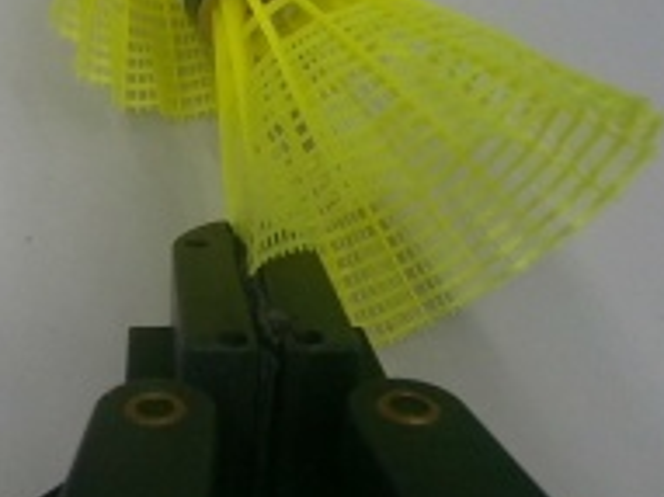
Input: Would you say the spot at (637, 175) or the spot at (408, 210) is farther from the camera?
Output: the spot at (637, 175)
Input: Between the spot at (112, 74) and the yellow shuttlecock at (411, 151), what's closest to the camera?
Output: the yellow shuttlecock at (411, 151)
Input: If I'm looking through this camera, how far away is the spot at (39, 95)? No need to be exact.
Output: around 5 inches
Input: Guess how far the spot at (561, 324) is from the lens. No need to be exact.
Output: around 6 inches
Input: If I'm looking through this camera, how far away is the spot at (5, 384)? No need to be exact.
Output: around 5 inches
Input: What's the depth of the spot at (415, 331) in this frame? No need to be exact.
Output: around 5 inches
